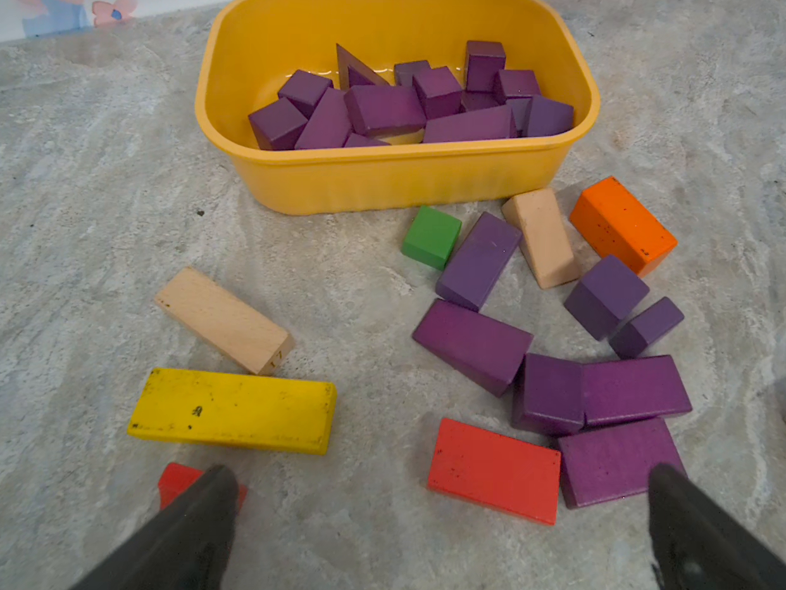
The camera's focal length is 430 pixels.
**Report the longest visible dimension of the yellow bar at (232, 410).**
9.2 cm.

**For a 6 cm opening, is the tan bar at (542, 236) narrow enough?**
Yes.

**Give me the direct distance from the tan bar at (542, 236) to the orange block at (621, 227).**
4.8 cm.

**What is the longest dimension of the orange block at (621, 227)?**
6.1 cm.

**Work out how far the bench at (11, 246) is from the flat red block at (492, 471).**
30.4 cm.

**Hey, which is nearer the camera, the yellow bar at (232, 410) or the orange block at (621, 227)?**
The yellow bar.

